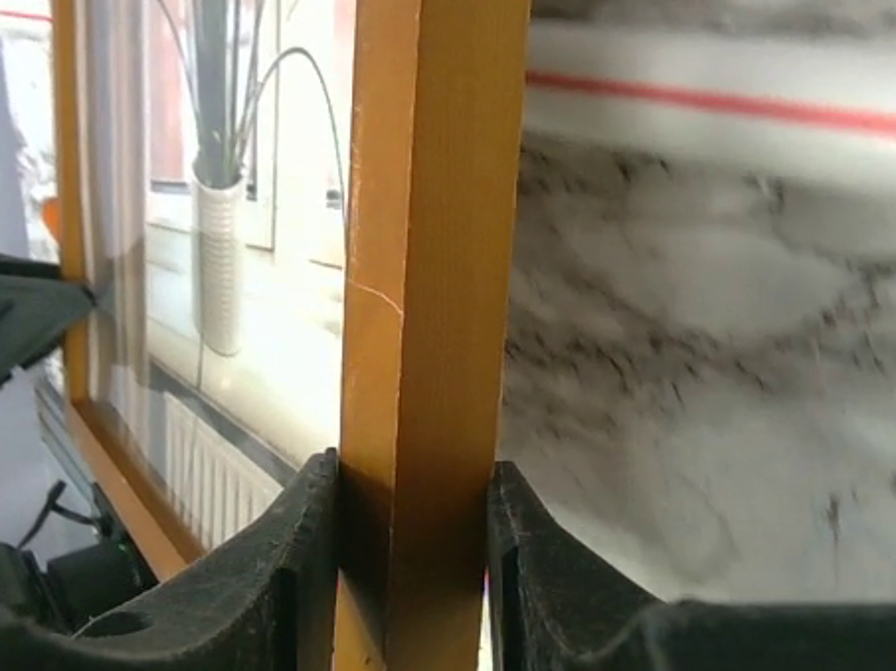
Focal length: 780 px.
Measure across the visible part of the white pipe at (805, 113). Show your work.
True span ≈ 2.3 cm
Opposite edges: (800, 180), (811, 44)
Apparent span = sqrt((811 - 800)^2 + (180 - 44)^2) = 136 px
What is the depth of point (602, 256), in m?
0.205
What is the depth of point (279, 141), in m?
0.227
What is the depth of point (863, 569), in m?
0.168
